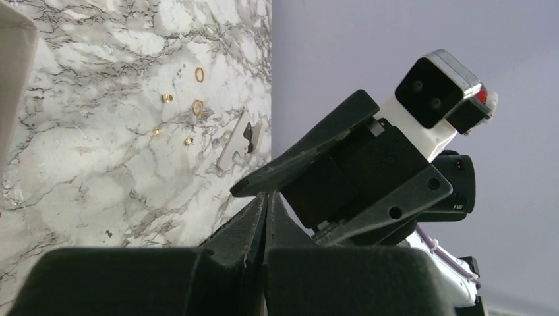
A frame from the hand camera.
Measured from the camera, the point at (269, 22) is 698mm away.
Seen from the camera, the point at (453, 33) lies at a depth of 629mm.
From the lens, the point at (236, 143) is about 548mm away.
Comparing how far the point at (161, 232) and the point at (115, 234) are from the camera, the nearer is the point at (115, 234).
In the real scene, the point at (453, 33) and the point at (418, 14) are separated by 89mm, point to point.
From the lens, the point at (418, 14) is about 640mm away.
